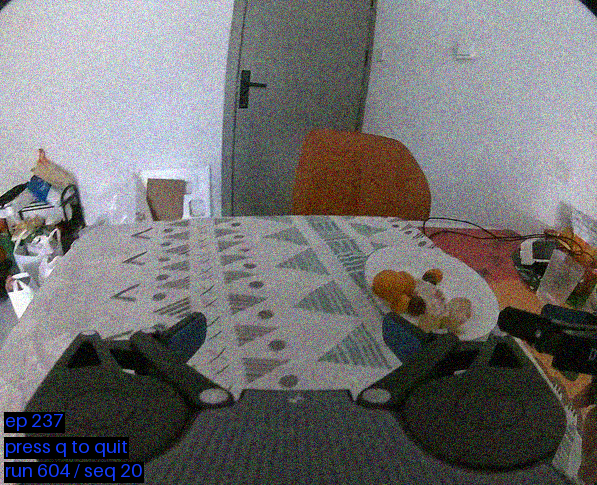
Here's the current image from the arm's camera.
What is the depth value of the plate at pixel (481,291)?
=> Somewhere near 13.6 in.
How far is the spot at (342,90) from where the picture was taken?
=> Around 60.6 in.
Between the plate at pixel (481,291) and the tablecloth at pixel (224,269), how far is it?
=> Just about 15.0 in.
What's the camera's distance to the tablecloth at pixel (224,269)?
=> Roughly 15.0 in from the viewpoint.
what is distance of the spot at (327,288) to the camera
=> Close to 14.6 in.
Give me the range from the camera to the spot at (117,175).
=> Somewhere near 56.7 in.
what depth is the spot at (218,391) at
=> About 2.4 in from the camera.
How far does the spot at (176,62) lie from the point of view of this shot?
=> Approximately 47.8 in.
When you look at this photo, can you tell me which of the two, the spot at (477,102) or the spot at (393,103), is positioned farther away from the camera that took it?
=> The spot at (393,103) is more distant.
